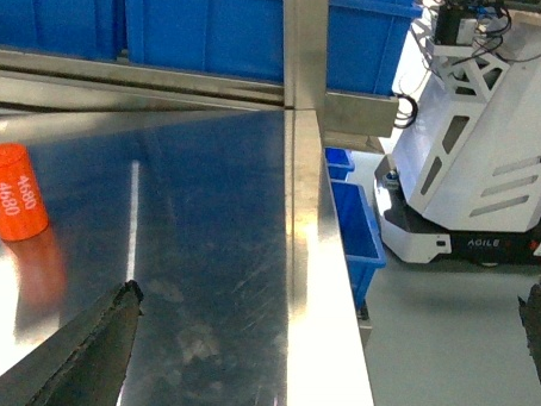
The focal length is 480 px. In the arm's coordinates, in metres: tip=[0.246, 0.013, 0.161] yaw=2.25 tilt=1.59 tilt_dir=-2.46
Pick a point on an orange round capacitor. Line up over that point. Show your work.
Orange round capacitor: pixel (0, 166)
Where the gripper would land: below the image
Offset right in the image ≈ -0.260 m
Offset up in the image ≈ 0.292 m
Image right, in the arm's axes = (cos(yaw), sin(yaw)) = (cos(2.25), sin(2.25)) = (-0.628, 0.778)
Image up, in the arm's axes = (-sin(yaw), cos(yaw)) = (-0.778, -0.628)
Move = offset right × image right + offset up × image up = -0.260 × (-0.628, 0.778) + 0.292 × (-0.778, -0.628) = (-0.064, -0.386) m
New position = tip + move = (0.246, 0.013) + (-0.064, -0.386) = (0.182, -0.373) m
Distance to move = √((-0.064)² + (-0.386)²) = 0.391 m
Lined up before the move (within 0.02 m)? 0.391 ≥ 0.02, so no
